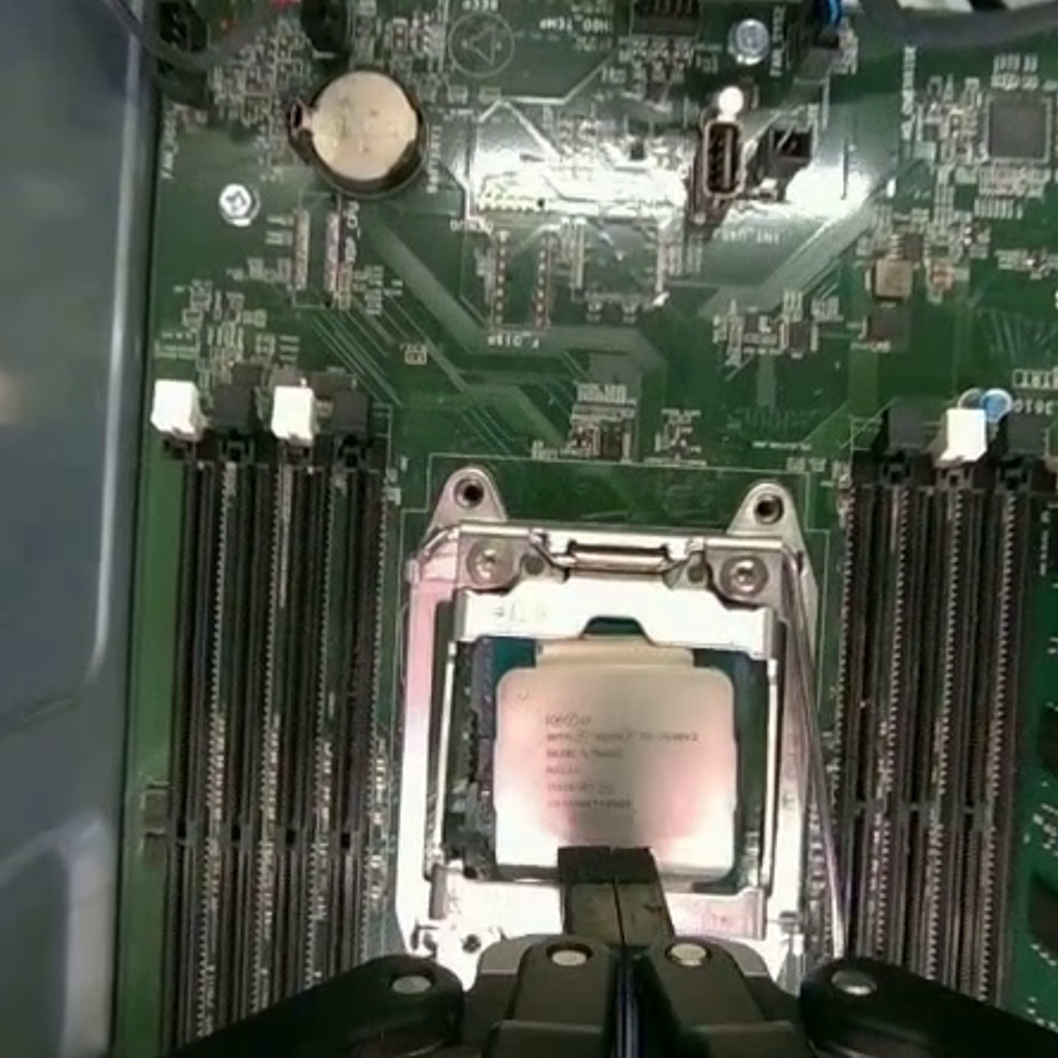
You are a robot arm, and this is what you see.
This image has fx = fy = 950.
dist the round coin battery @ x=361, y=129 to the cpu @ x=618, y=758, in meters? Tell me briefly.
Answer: The distance of the round coin battery @ x=361, y=129 from the cpu @ x=618, y=758 is about 0.123 m.
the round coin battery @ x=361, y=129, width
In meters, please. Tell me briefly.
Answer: The round coin battery @ x=361, y=129 is roughly 0.023 m across.
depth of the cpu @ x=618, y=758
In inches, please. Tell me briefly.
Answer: The cpu @ x=618, y=758 appears at a camera distance of 6.7 in.
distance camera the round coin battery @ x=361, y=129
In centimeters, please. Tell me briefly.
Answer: The camera sees the round coin battery @ x=361, y=129 at a depth of 17.2 cm.
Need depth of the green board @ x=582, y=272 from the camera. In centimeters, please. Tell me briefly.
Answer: In camera coordinates, the green board @ x=582, y=272 has a depth of 17.8 cm.
